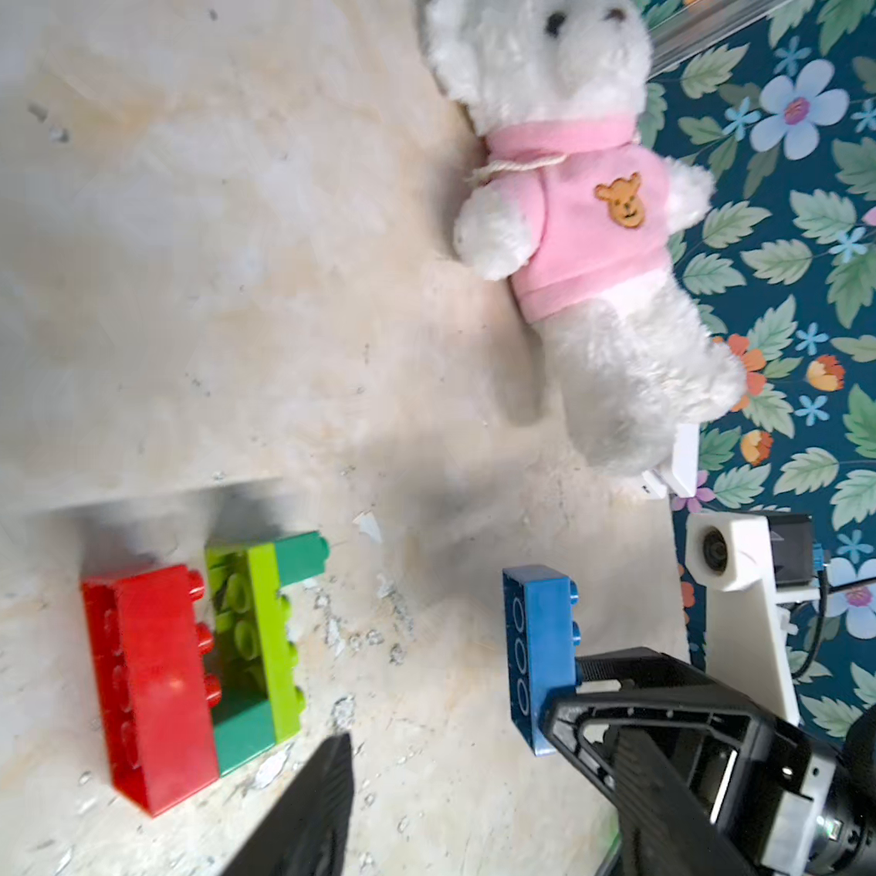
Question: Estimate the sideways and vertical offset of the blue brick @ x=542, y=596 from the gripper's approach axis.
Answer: Shift 0.018 m to the right and 0.035 m down.

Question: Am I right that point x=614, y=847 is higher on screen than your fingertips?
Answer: No.

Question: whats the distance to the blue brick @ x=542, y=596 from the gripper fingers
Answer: 0.093 m away.

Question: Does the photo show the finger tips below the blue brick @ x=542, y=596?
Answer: Yes.

